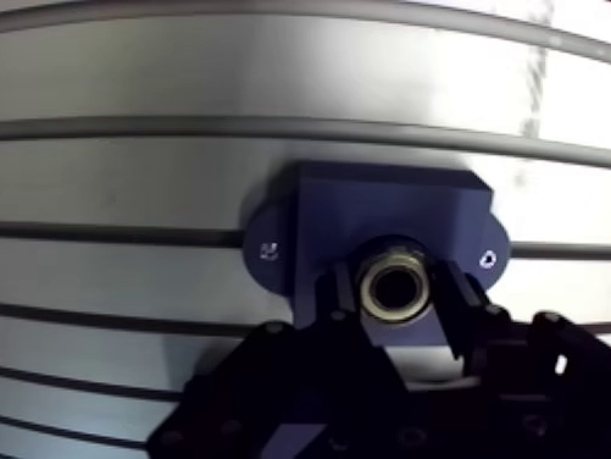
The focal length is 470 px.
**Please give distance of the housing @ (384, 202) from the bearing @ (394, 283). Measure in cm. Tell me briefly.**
approx 3.2cm

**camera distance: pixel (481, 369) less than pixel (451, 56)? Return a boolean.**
true

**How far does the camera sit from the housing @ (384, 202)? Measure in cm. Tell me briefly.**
Somewhere near 17.3cm.

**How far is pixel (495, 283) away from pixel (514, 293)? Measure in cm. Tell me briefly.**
Somewhere around 1.3cm.

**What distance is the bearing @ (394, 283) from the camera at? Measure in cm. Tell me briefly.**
17.8cm from the camera.

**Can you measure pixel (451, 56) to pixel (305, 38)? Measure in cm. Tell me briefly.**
roughly 5.9cm

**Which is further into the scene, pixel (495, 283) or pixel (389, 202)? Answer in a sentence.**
Pixel (495, 283) is further away.

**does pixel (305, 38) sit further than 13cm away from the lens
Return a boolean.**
true

